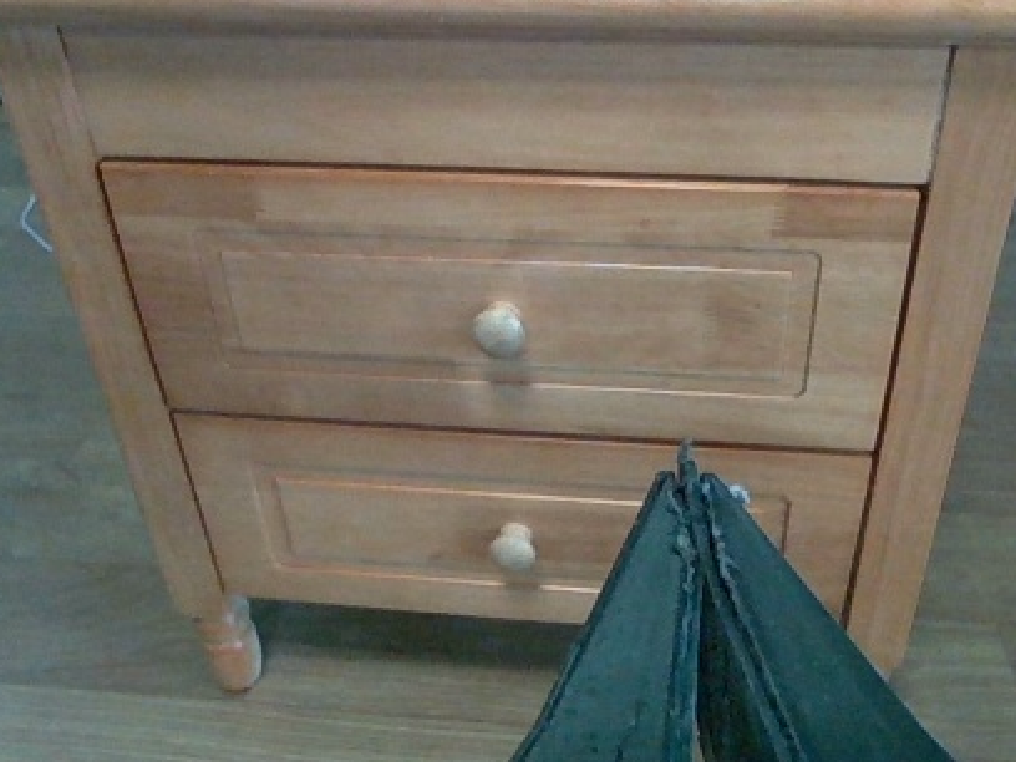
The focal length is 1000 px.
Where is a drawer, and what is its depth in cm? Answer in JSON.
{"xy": [377, 297], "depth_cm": 48.1}
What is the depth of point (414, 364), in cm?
50.0
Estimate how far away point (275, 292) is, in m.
0.49
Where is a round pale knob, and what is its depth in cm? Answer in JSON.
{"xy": [499, 329], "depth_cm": 46.0}
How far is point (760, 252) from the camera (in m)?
0.45
